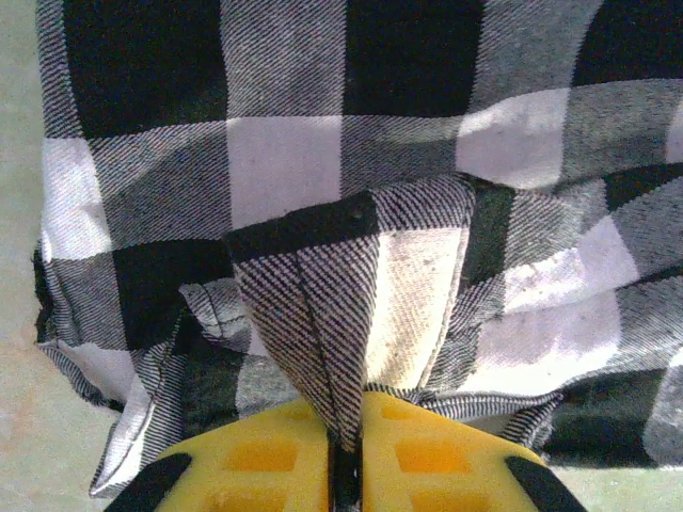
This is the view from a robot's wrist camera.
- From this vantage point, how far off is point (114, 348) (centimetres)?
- About 15.1 cm.
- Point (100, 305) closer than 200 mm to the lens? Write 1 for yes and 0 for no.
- 1
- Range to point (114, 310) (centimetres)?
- About 14.7 cm.
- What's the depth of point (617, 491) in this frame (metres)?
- About 0.188 m.
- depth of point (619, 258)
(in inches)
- About 5.4 in.
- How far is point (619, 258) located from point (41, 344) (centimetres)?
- About 20.8 cm.
